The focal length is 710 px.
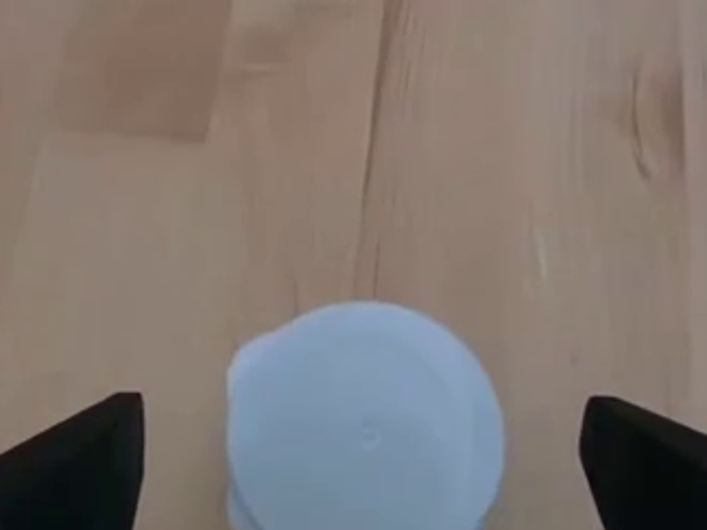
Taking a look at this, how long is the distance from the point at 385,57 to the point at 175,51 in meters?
0.062

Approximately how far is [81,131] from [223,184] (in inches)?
1.73

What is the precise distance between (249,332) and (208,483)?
4.0cm

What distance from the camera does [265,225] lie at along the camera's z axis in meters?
0.195

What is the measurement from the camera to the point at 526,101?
0.706 feet

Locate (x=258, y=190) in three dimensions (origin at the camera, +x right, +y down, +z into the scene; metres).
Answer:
(-0.027, -0.020, 0.198)

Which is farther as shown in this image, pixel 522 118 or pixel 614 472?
pixel 522 118

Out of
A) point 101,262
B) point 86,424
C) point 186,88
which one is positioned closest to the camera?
point 86,424

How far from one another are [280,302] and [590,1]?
0.451 feet

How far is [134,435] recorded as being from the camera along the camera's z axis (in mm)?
96

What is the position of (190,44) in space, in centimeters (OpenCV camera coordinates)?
(-4.9, -6.5, 21.3)

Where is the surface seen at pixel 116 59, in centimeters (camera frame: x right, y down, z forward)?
(-7.0, -6.0, 20.9)

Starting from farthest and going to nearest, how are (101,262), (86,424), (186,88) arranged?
(186,88) > (101,262) > (86,424)

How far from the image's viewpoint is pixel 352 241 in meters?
0.195

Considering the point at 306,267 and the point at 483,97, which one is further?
the point at 483,97

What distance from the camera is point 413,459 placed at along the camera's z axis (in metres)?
0.095

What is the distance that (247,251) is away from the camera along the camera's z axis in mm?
191

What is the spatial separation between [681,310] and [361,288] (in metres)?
0.088

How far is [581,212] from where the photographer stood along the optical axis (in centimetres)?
20.4

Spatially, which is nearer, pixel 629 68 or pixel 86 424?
pixel 86 424

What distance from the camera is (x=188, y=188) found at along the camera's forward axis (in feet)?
0.644

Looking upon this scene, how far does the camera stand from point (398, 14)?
0.729 feet
